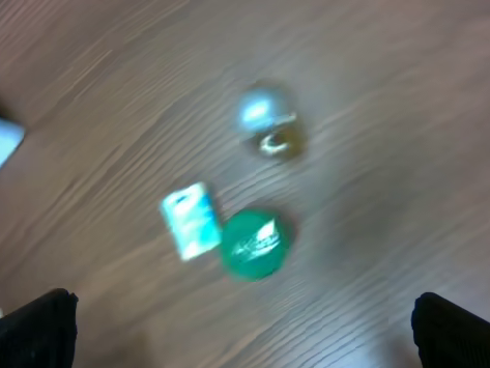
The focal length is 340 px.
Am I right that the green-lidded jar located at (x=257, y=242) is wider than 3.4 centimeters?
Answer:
Yes
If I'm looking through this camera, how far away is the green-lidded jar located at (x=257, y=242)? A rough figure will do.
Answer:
The range from the camera to the green-lidded jar located at (x=257, y=242) is 31 centimeters.
